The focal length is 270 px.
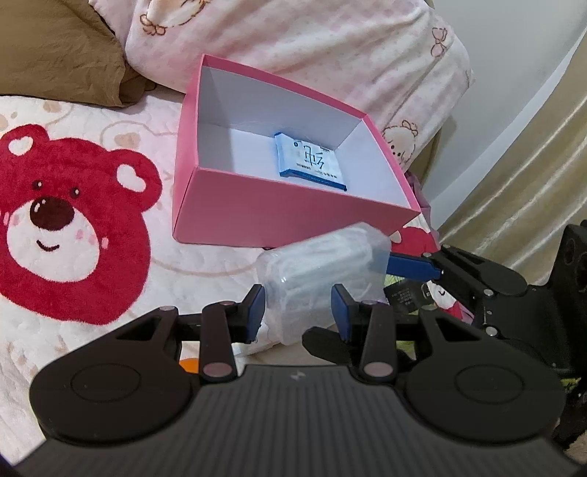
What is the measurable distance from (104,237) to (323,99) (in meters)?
0.35

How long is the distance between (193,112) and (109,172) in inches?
5.22

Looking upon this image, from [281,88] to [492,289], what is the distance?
35.1cm

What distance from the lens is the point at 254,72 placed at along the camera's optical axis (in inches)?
12.53

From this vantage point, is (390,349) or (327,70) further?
(327,70)

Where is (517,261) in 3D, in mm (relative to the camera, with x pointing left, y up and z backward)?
(-650, -96, -608)

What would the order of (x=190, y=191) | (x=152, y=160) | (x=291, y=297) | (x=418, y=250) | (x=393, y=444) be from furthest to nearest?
(x=418, y=250) > (x=152, y=160) > (x=190, y=191) > (x=291, y=297) > (x=393, y=444)

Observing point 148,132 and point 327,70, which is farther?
point 327,70

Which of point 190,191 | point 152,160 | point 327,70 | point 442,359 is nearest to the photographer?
point 442,359

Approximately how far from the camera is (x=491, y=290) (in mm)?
152

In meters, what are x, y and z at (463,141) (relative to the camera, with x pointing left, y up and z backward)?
(-0.598, 0.312, -0.809)

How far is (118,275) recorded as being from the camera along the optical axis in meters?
0.21

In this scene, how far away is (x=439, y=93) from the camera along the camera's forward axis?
453 millimetres

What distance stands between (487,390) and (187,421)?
0.07 m

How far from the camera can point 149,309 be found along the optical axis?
0.21 meters

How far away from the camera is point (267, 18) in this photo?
30.6cm

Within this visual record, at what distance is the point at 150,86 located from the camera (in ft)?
1.16

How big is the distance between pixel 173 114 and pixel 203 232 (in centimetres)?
21.6

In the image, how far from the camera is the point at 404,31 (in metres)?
0.36

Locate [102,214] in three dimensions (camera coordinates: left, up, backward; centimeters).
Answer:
(19.6, 1.5, -22.6)

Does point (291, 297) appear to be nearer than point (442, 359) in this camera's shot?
No

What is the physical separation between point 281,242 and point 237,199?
104 millimetres

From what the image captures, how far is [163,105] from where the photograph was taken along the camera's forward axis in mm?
350
